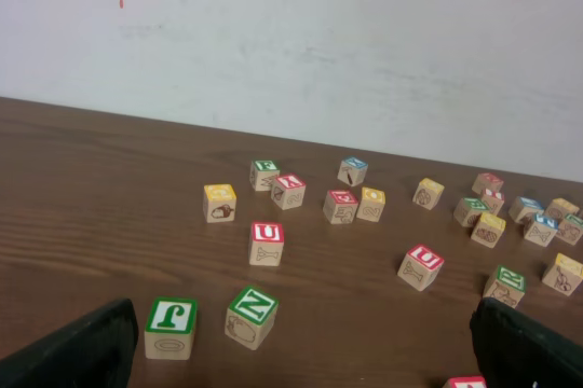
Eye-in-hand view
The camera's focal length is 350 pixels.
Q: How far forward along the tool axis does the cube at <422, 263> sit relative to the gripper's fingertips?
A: approximately 21.0 cm
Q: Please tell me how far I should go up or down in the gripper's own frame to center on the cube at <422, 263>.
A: down 14.1 cm
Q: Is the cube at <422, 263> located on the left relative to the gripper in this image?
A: no
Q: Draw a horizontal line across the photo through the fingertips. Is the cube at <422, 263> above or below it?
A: above
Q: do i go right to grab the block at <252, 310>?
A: no
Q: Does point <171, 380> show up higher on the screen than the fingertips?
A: no
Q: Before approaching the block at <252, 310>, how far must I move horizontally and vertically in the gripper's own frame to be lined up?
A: left 3.6 cm, down 11.9 cm
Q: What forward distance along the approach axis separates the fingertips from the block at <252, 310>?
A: approximately 12.4 cm
